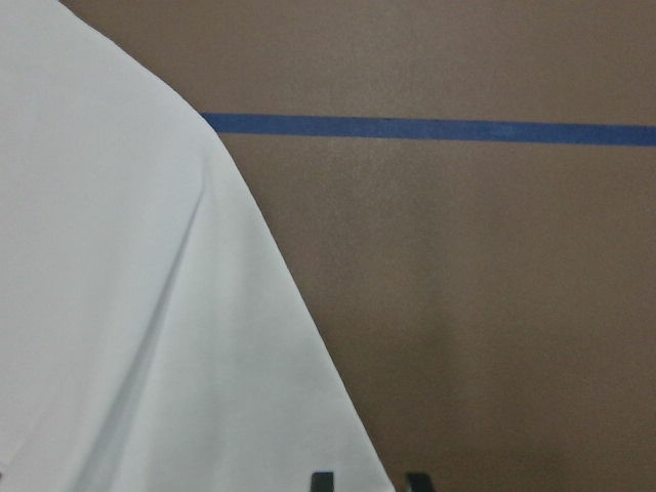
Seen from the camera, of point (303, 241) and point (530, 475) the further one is point (303, 241).
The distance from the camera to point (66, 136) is 0.207 metres.
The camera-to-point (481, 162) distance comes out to 0.196 metres.
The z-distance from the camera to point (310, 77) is 0.214 metres.
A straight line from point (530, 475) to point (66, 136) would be 0.225 metres long.
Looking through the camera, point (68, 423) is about 0.164 metres away.
